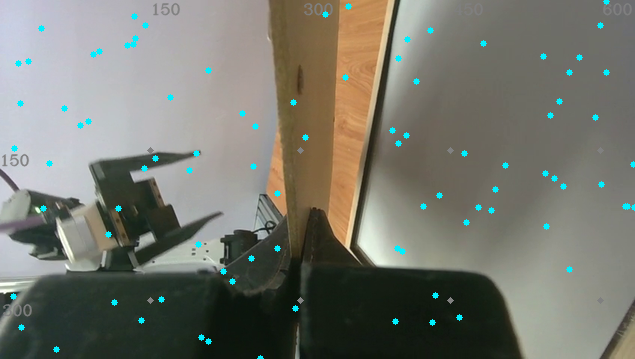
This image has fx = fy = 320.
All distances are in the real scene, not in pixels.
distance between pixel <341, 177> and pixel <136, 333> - 55.0 cm
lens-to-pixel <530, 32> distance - 24.4 cm
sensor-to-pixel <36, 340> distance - 3.0 cm
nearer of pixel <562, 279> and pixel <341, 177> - pixel <562, 279>
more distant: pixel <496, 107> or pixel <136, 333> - pixel <496, 107>
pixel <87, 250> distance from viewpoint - 34.0 cm
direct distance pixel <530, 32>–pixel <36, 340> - 31.5 cm
